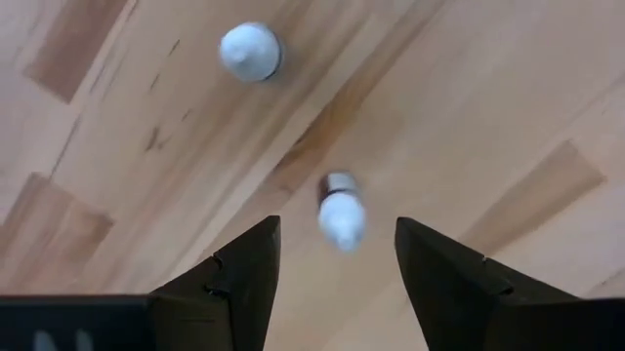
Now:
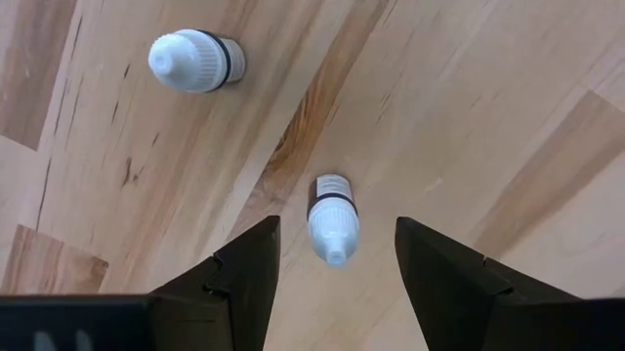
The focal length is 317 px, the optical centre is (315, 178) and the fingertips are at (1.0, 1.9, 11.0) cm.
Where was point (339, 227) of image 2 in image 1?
[349, 218]
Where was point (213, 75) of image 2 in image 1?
[268, 69]
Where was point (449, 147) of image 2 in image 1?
[451, 162]
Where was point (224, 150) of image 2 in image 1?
[249, 136]
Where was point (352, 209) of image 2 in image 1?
[360, 203]
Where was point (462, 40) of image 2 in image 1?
[485, 65]
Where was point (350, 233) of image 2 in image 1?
[358, 224]
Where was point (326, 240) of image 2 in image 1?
[336, 228]
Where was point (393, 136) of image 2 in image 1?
[403, 146]
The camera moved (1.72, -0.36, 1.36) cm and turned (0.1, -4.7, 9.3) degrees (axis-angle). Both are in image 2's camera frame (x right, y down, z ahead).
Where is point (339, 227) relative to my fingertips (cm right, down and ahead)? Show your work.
Same point in image 1: (349, 218)
Lens distortion: small
With the camera's turn undone = (349, 218) rotated by (-0.1, 4.7, -9.3) degrees = (382, 211)
Parallax in x = 382 - 339 = 43 px
Pixels from centre = 382 - 315 = 67 px
Depth = (focal length * move right - pixels from centre * move ahead) / parallax = (317 * 1.72 - 67 * 1.36) / 43 = (545.24 - 91.12) / 43 = 454.12 / 43 = 10.6 cm
Right of the camera = (x - centre x) * depth / focal length = (339 - 315) * 10.6 / 317 = 0.8 cm
Down from the camera = (y - centre y) * depth / focal length = (227 - 178) * 10.6 / 317 = 1.6 cm
From the fingertips = (right, down, depth) - fingertips = (0.8, 1.6, 10.6) - (1.0, 1.9, 11.0) = (-0.2, -0.3, -0.4) cm
Would closing now pinch that exact spot? yes
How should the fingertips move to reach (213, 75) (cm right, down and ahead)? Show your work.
Same point in image 1: (268, 69)
Lens distortion: small
With the camera's turn undone = (268, 69) rotated by (-0.1, 4.7, -9.3) degrees = (278, 78)
Parallax in x = 278 - 213 = 65 px
Pixels from centre = 278 - 315 = -37 px
Depth = (focal length * move right - pixels from centre * move ahead) / parallax = (317 * 1.72 - (-37) * 1.36) / 65 = (545.24 - (-50.32)) / 65 = 595.56 / 65 = 9.2 cm
Right of the camera = (x - centre x) * depth / focal length = (213 - 315) * 9.2 / 317 = -3.0 cm
Down from the camera = (y - centre y) * depth / focal length = (75 - 178) * 9.2 / 317 = -3.0 cm
From the fingertips = (right, down, depth) - fingertips = (-3.0, -3.0, 9.2) - (1.0, 1.9, 11.0) = (-4.0, -4.9, -1.8) cm
Would closing now pinch that exact spot? no
